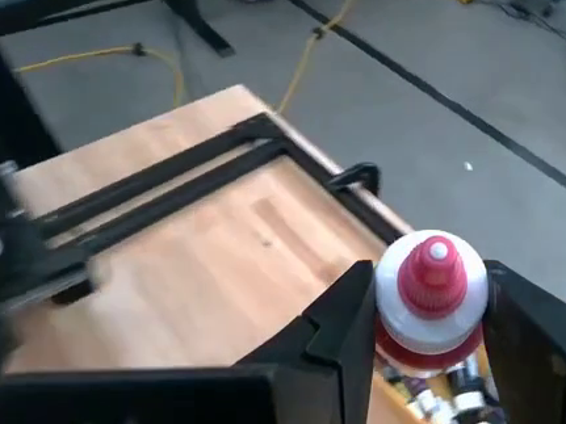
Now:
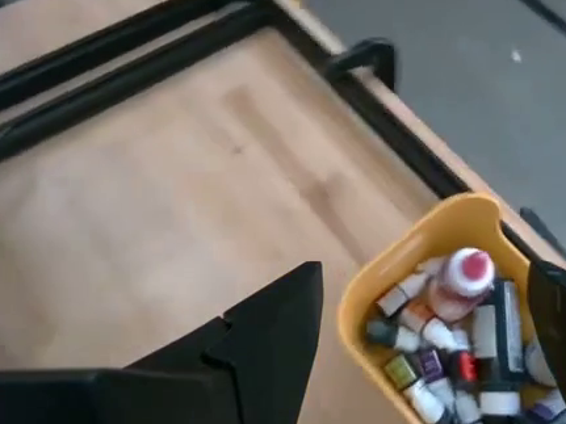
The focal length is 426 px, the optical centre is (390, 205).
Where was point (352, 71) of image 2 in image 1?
[348, 185]
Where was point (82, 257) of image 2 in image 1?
[150, 327]
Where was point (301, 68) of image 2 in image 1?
[309, 184]
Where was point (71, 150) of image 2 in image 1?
[139, 248]
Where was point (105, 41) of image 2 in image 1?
[166, 169]
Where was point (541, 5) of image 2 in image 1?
[485, 125]
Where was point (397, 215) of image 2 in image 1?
hidden
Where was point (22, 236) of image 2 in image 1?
[104, 314]
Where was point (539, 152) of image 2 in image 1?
[496, 248]
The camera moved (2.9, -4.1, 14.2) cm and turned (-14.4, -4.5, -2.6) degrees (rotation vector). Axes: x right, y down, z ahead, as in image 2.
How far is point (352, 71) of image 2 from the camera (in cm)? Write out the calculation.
In image 1: (348, 185)
Lens distortion: small
Corrected for the turn = (348, 185) rotated by (14.4, 4.5, 2.6) degrees = (384, 73)
Parallax in x = 384 − 352 = 32 px
Pixels from centre = 384 − 390 = -6 px
Depth = (focal length × move right − pixels from centre × move ahead) / parallax = (426 × 2.9 − (-6) × 14.2) / 32 = (1235.4 − (-85.2)) / 32 = 1320.6 / 32 = 41.3 cm
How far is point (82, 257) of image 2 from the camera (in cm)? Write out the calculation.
In image 1: (150, 327)
Lens distortion: small
Corrected for the turn = (150, 327) rotated by (14.4, 4.5, 2.6) degrees = (197, 205)
Parallax in x = 197 − 82 = 115 px
Pixels from centre = 197 − 390 = -193 px
Depth = (focal length × move right − pixels from centre × move ahead) / parallax = (426 × 2.9 − (-193) × 14.2) / 115 = (1235.4 − (-2740.6)) / 115 = 3976 / 115 = 34.6 cm
